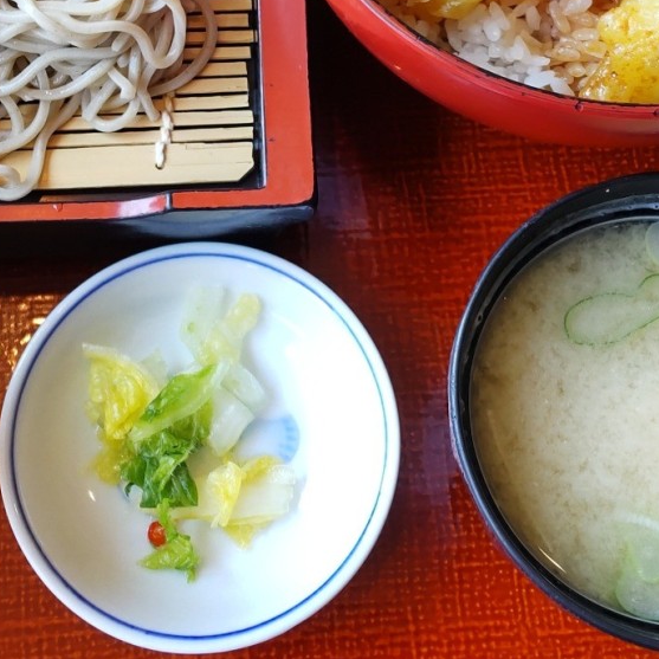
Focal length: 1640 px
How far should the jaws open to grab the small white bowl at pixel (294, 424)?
The width across the small white bowl at pixel (294, 424) works out to 0.095 metres.
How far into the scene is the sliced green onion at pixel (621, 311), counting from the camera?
The sliced green onion at pixel (621, 311) is at a depth of 0.376 metres.
